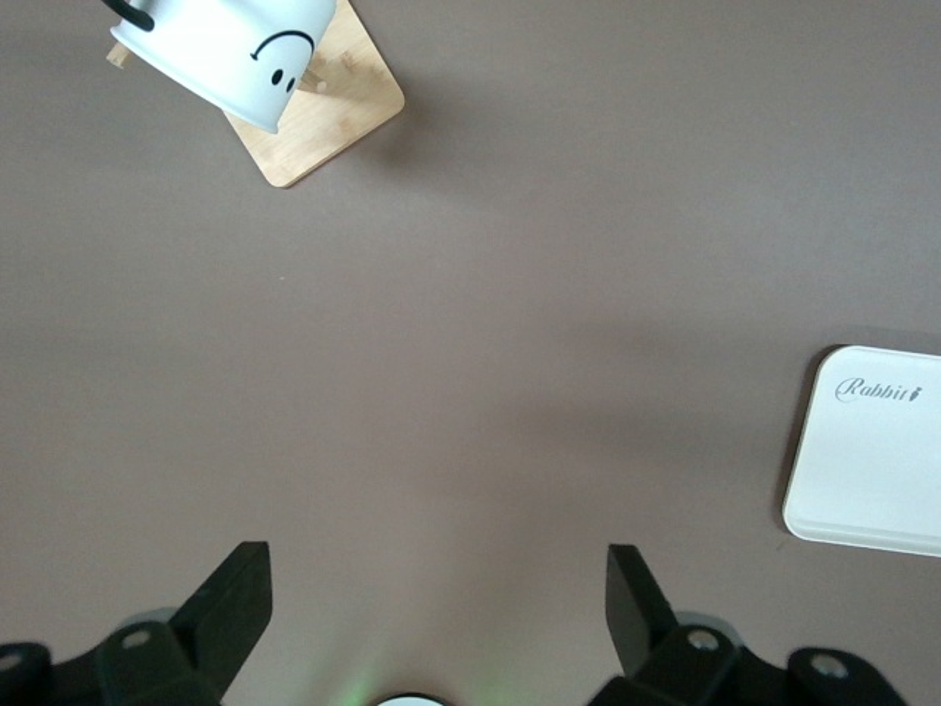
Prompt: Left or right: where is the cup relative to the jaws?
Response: Left

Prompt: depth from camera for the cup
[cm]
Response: Approx. 29.4 cm

